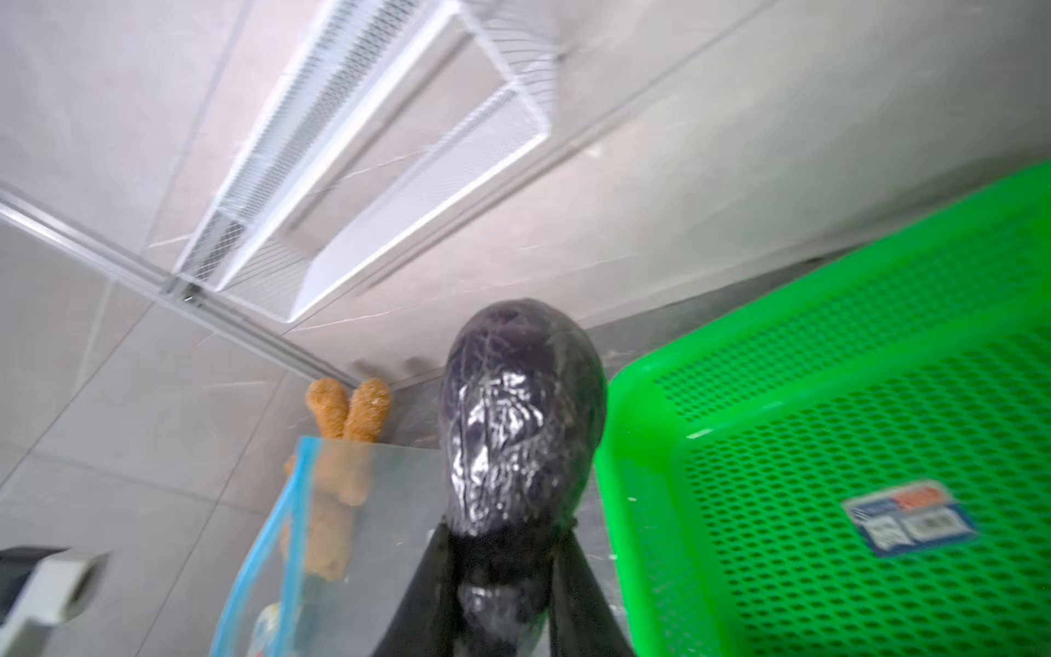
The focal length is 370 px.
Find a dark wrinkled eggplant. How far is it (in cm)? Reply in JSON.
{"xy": [523, 384], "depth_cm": 6.9}
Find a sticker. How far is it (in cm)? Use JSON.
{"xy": [906, 518], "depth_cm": 24.7}
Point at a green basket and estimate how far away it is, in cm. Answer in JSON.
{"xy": [873, 381], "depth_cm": 29.2}
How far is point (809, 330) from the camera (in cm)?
28.4
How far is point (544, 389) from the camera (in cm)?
6.9
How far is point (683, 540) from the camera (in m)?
0.310
